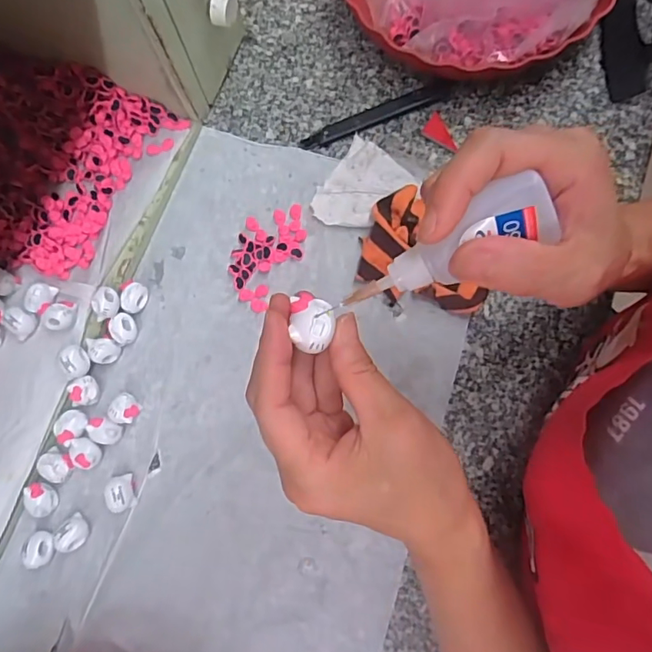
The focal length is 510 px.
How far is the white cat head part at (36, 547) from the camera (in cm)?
38.3
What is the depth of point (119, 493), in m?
0.382
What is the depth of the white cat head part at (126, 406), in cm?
40.1
